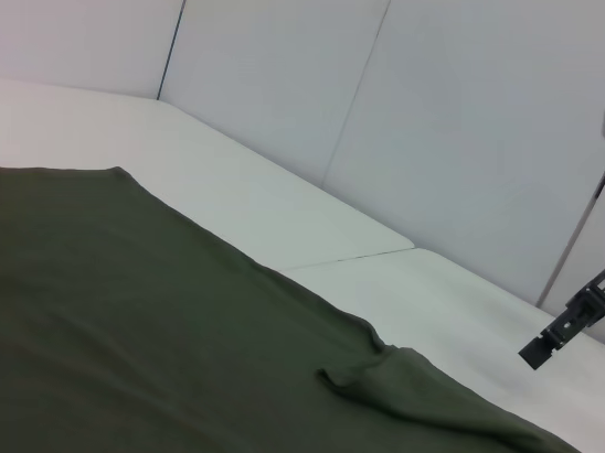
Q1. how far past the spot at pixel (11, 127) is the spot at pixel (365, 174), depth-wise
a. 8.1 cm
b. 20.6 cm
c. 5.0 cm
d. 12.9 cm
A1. b.

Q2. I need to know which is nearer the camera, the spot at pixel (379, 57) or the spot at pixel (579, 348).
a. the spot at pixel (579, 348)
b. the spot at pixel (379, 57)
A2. a.

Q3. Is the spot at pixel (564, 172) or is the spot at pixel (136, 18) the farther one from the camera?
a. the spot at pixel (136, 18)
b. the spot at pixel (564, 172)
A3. a.

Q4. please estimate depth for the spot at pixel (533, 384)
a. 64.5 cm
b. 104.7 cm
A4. a.

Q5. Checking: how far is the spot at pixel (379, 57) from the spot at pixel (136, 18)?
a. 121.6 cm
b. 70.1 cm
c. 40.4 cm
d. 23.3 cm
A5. c.

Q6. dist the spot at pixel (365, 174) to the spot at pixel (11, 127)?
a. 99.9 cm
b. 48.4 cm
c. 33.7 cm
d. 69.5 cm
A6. b.

